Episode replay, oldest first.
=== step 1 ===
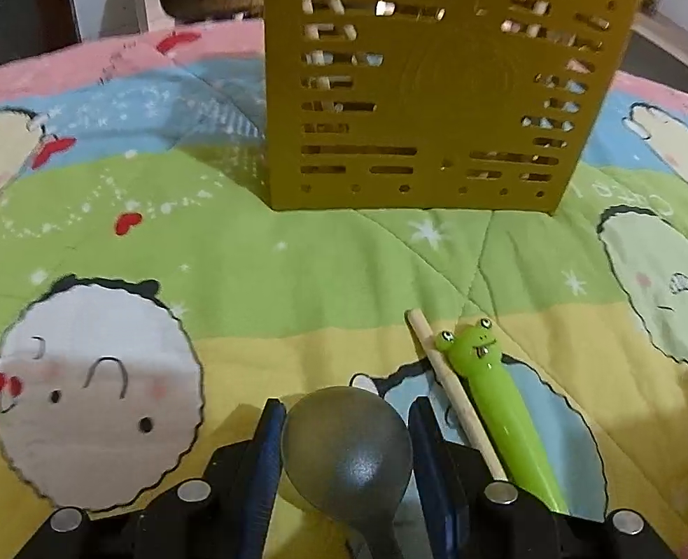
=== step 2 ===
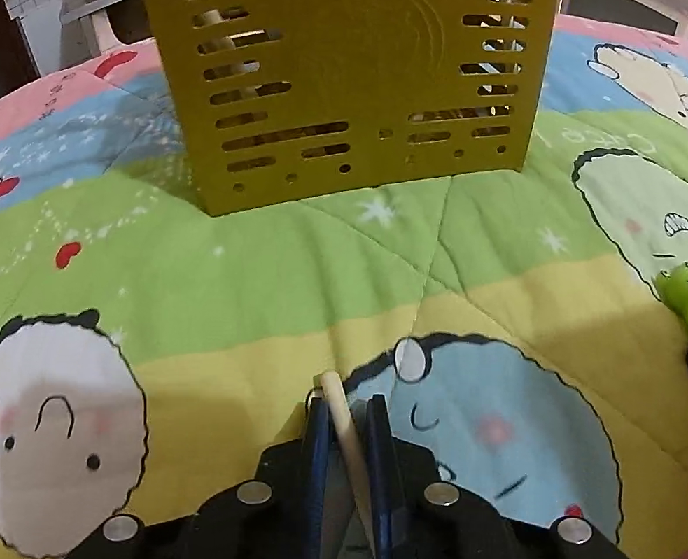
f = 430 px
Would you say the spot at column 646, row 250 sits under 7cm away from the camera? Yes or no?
No
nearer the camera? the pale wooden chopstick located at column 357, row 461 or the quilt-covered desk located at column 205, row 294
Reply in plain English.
That's the pale wooden chopstick.
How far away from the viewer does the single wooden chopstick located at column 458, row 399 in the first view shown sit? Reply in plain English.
The single wooden chopstick located at column 458, row 399 in the first view shown sits about 13.7cm away.
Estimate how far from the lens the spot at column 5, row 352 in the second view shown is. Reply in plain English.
I'd say 13.4cm.
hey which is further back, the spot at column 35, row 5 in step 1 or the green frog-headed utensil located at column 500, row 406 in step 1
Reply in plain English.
My answer is the spot at column 35, row 5 in step 1.
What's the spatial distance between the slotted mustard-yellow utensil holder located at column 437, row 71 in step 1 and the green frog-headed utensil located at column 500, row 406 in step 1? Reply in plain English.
Roughly 12.3cm.
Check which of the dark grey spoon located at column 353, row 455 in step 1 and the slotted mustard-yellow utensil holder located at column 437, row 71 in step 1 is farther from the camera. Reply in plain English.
The slotted mustard-yellow utensil holder is deeper.
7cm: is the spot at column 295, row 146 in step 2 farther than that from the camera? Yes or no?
Yes
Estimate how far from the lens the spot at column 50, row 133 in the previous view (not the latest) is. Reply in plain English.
22.6cm from the camera.
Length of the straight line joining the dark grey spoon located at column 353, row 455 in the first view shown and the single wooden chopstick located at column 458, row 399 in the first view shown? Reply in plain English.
About 4.8cm, straight-line.
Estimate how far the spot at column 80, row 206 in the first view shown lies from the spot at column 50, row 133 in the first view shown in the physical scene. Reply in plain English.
Looks like 9.5cm.
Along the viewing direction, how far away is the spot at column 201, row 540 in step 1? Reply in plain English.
Close to 6.5cm.
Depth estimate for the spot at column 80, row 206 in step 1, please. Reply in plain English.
Maybe 18.6cm.
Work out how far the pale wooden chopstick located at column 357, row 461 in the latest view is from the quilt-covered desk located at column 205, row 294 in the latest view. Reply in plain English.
About 8.1cm.
